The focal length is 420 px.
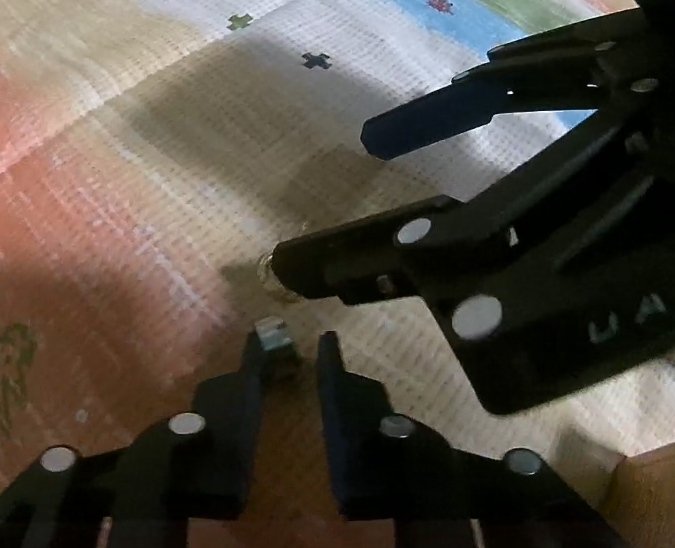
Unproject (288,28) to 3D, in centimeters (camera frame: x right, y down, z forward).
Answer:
(-2.4, -13.3, 19.8)

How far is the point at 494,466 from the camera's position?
0.069m

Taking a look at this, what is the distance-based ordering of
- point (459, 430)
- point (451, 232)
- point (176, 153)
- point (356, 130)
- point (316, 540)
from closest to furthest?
1. point (451, 232)
2. point (316, 540)
3. point (459, 430)
4. point (176, 153)
5. point (356, 130)

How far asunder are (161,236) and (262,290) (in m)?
0.040

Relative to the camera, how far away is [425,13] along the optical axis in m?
0.234

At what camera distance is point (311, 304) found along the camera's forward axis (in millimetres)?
133

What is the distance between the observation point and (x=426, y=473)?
0.220 ft

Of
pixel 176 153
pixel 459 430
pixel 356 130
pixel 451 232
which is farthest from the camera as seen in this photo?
pixel 356 130

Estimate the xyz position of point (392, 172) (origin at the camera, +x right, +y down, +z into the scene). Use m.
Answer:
(0.023, -0.041, 0.166)

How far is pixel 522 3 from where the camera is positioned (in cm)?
29.3

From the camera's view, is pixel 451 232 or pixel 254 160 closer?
pixel 451 232

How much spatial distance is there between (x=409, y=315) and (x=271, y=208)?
6.1 centimetres

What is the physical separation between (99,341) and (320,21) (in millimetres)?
200

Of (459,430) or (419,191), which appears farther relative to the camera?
(419,191)

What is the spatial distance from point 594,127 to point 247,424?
0.292 ft

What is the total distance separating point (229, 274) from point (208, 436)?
0.219 feet

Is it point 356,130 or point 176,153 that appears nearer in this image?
point 176,153

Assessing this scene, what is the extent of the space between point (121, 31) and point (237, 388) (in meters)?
0.207

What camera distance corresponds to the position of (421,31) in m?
0.220

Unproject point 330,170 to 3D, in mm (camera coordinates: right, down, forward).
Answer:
(-2, -40, 160)

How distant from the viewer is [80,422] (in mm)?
101

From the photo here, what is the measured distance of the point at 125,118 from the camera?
0.503 ft

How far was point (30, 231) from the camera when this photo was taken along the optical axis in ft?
0.402
